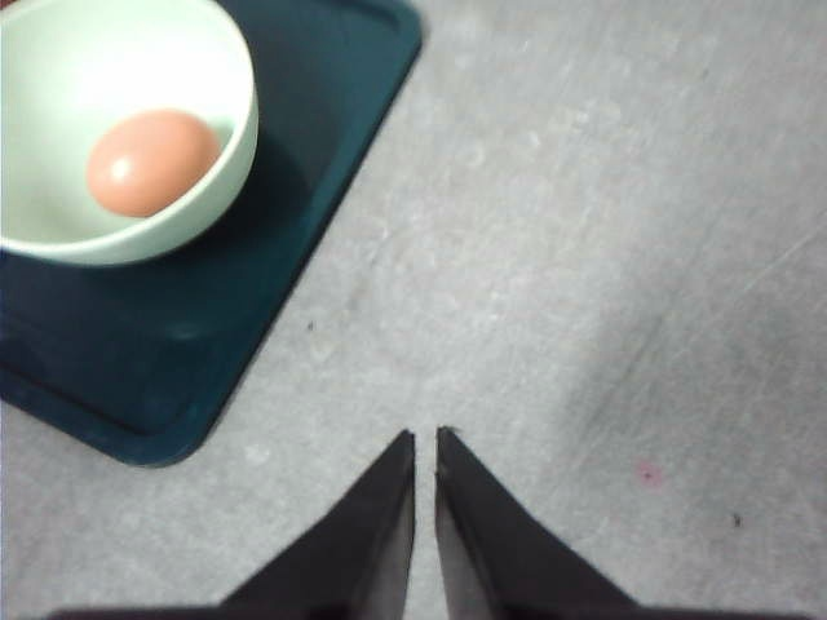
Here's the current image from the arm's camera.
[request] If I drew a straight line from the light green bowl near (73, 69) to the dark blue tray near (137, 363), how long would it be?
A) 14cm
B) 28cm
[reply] A) 14cm
